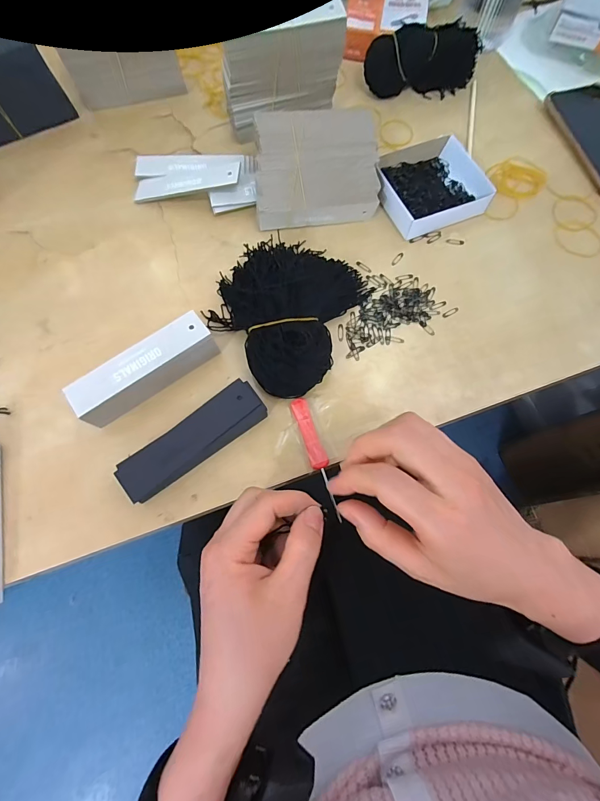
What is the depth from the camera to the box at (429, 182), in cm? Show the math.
Edges: (382, 208), (483, 170)
Actual size across the view ≈ 12.3 cm
Size in pixels = √((483 - 382)² + (208 - 170)²) = 108 px
Focal length ≈ 350 px
Depth = focal length · actual size / size in pixels = 350 · 12.3 / 108 = 39.9 cm
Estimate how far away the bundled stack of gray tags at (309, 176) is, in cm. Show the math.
Edges: (255, 178), (378, 178)
Actual size across the view ≈ 13.4 cm
Size in pixels = 378 - 255 = 123 px
Depth = focal length · actual size / size in pixels = 350 · 13.4 / 123 = 38.1 cm
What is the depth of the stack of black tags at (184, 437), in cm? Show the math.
Edges: (123, 490), (257, 394)
Actual size across the view ≈ 14.1 cm
Size in pixels = √((257 - 123)² + (490 - 394)²) = 165 px
Depth = focal length · actual size / size in pixels = 350 · 14.1 / 165 = 29.9 cm
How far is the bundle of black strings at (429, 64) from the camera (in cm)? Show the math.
Edges: (364, 60), (481, 51)
Actual size across the view ≈ 15.3 cm
Size in pixels = √((481 - 364)² + (60 - 51)²) = 117 px
Depth = focal length · actual size / size in pixels = 350 · 15.3 / 117 = 45.8 cm
